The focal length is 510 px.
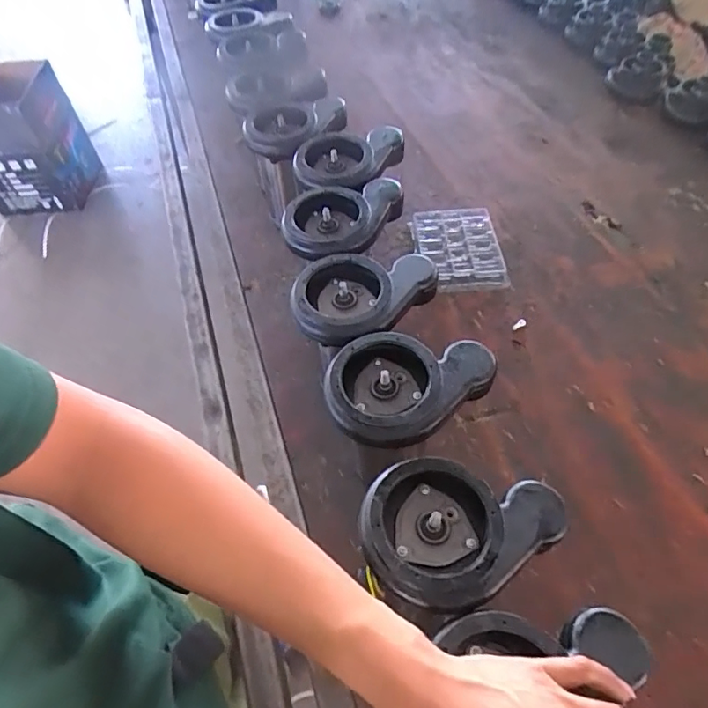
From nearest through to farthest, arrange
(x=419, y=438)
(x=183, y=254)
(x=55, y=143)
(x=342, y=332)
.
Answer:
1. (x=419, y=438)
2. (x=342, y=332)
3. (x=183, y=254)
4. (x=55, y=143)

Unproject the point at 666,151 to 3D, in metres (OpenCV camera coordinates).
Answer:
(0.623, -0.405, 1.025)

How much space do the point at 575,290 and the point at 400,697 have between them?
71.0 centimetres

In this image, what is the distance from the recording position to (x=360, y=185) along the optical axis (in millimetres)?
689

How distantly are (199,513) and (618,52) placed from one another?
1478 millimetres

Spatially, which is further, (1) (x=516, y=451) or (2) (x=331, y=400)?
(1) (x=516, y=451)

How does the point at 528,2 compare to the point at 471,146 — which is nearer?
the point at 471,146

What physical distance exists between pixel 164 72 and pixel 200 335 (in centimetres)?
100.4

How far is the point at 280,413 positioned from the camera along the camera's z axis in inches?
28.59

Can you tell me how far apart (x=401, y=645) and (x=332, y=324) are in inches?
12.84

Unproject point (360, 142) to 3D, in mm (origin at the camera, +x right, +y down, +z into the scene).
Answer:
(9, -299, 726)

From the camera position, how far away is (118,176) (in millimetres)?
2368

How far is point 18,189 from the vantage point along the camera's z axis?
2.115m

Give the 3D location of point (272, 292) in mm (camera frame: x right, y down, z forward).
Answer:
(-134, -101, 845)

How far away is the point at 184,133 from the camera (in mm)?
1115

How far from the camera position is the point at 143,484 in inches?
11.67

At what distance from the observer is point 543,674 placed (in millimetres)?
328

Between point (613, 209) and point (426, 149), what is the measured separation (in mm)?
398

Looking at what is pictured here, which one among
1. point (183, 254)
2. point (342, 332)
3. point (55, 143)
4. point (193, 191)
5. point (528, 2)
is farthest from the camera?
point (55, 143)

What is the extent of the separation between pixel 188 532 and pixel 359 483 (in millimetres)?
362

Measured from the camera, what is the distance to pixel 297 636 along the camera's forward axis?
0.985 feet

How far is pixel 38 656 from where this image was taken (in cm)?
26.8
